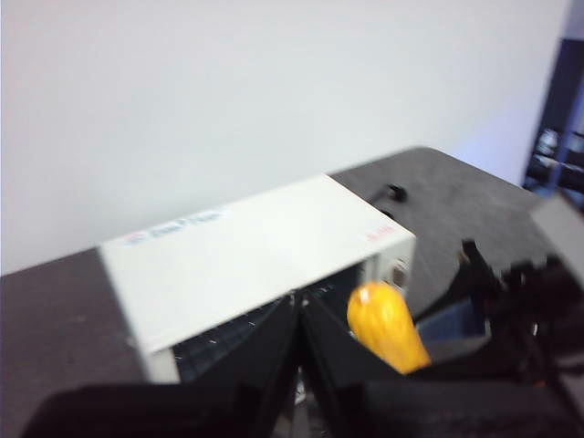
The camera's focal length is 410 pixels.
Give me the range from the camera to the surface at (547, 46). Use a full sentence.
The range from the camera to the surface at (547, 46) is 140.0 cm.
which of the surface at (88, 104) and the surface at (495, 373) does the camera see from farther away
Use a full sentence.
Comparing the surface at (88, 104) with the surface at (495, 373), the object at greater depth is the surface at (88, 104).
What's the distance from my viewpoint to the surface at (260, 189)? Use a full sentence.
By my estimate, the surface at (260, 189) is 102.4 cm from the camera.
Measure the surface at (495, 373) to the surface at (544, 343), straight line. Use a full sentence.
The 3D distance between the surface at (495, 373) and the surface at (544, 343) comes to 4.6 cm.
Say whether the surface at (156, 249) sits closer to the lens than the surface at (544, 343) does. (yes/no)
No.
What's the distance to the surface at (326, 164) from the camera position? Use a full sentence.
The surface at (326, 164) sits 110.4 cm from the camera.
